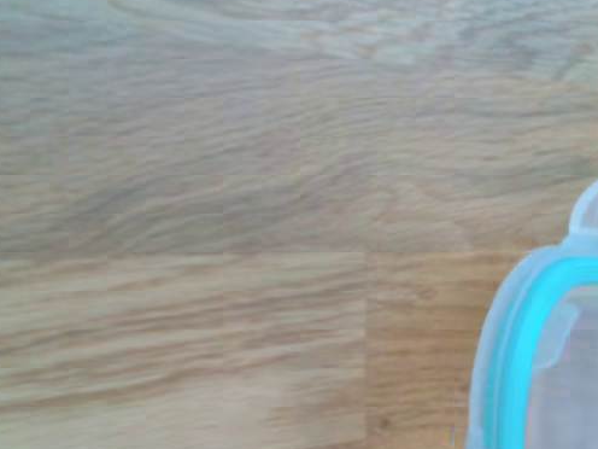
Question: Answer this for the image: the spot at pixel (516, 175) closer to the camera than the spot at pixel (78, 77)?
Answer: No.

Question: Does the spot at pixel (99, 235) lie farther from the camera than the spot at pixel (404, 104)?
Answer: No.

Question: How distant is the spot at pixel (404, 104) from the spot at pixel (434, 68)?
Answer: 0.6 in.

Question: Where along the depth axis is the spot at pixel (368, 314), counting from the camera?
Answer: 7.6 in.

